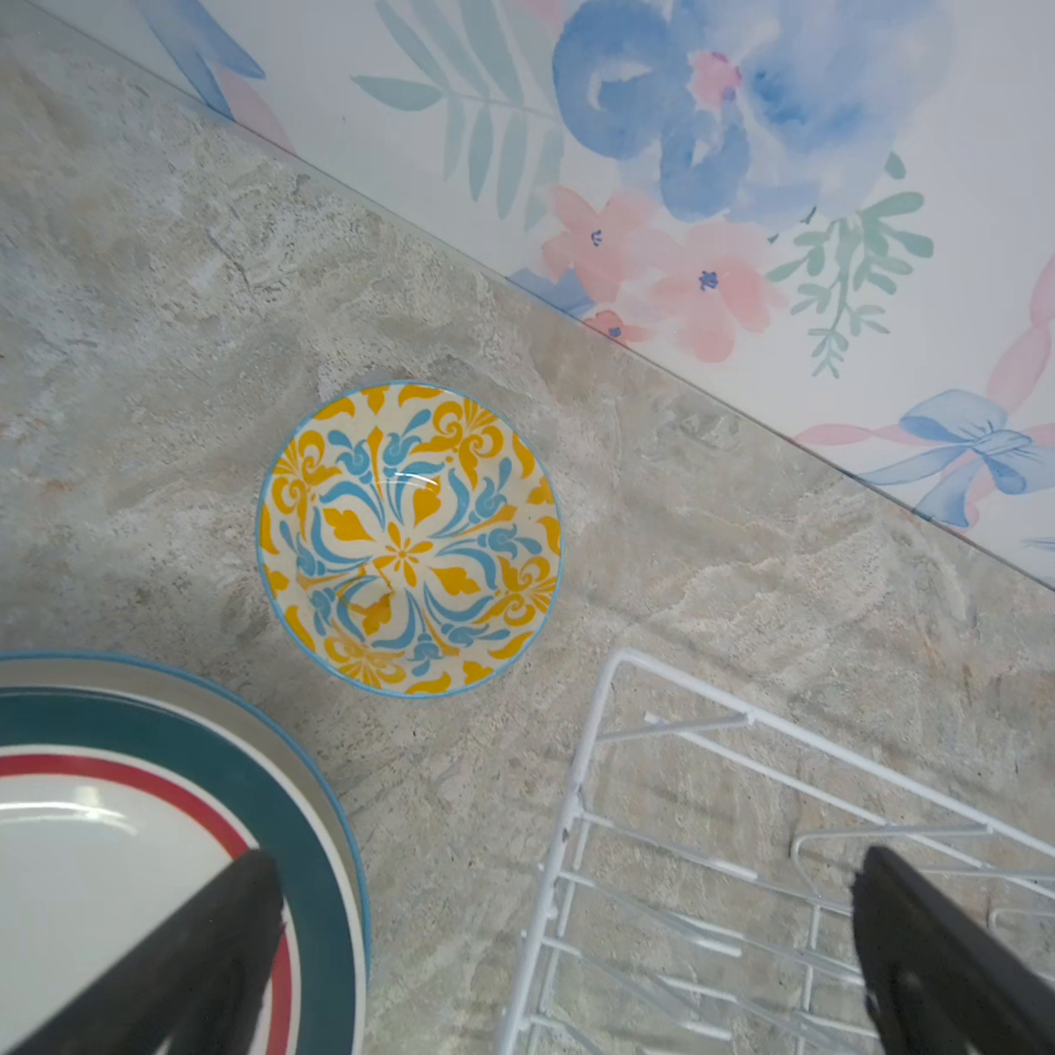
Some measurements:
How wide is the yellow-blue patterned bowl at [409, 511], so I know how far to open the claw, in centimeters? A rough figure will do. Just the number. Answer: 12
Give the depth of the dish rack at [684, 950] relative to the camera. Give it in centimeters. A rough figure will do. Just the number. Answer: 30
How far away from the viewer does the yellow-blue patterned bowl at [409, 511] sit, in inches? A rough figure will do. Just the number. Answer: 11
